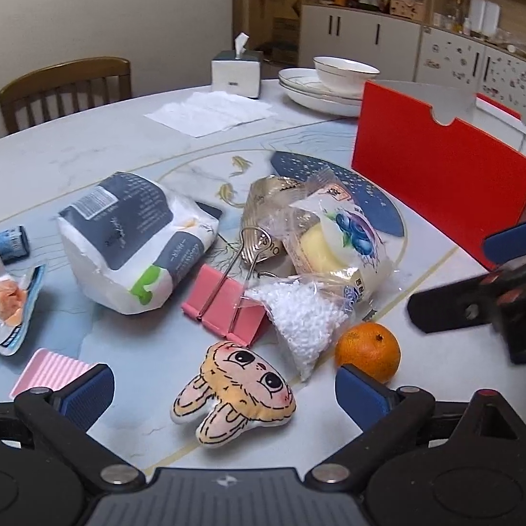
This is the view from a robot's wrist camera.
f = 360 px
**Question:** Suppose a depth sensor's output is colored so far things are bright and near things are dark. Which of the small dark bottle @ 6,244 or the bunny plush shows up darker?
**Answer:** The bunny plush.

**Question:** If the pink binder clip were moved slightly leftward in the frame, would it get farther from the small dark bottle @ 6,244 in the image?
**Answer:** No.

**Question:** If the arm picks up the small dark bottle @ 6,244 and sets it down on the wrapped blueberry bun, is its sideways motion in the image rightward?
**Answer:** Yes.

